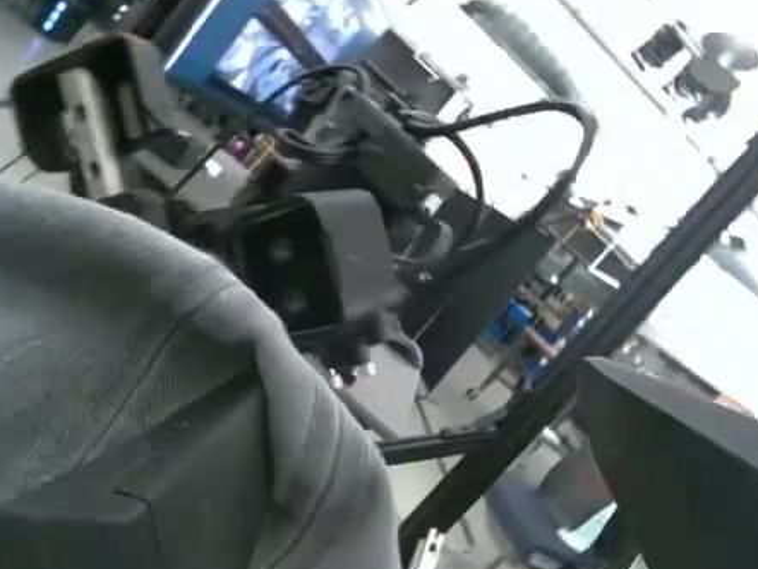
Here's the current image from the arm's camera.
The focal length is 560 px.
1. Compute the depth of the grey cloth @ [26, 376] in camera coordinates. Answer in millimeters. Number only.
98
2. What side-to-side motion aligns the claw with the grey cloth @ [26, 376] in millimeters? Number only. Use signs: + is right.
-72
